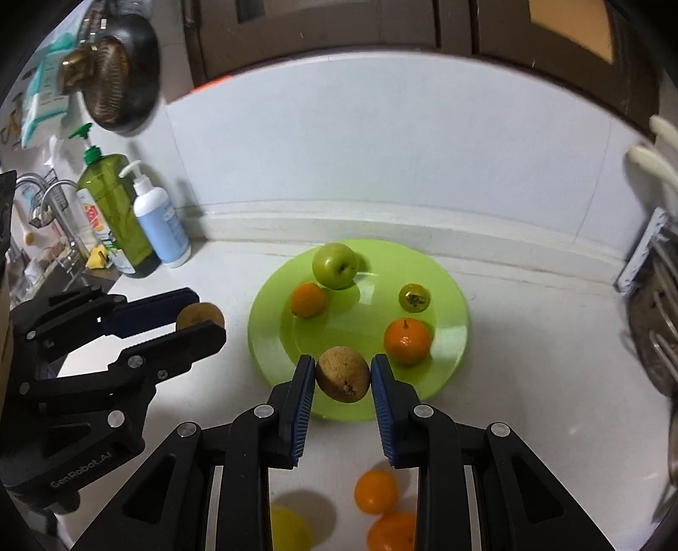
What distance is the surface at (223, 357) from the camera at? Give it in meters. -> Depth: 0.252m.
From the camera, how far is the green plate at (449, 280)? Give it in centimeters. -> I'd estimate 27.1cm.
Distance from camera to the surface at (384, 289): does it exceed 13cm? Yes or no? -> yes
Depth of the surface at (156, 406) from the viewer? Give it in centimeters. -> The camera is 21.0cm from the surface at (156, 406).
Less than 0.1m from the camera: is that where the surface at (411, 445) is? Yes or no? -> yes
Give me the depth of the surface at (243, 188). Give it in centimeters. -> About 34.2cm.
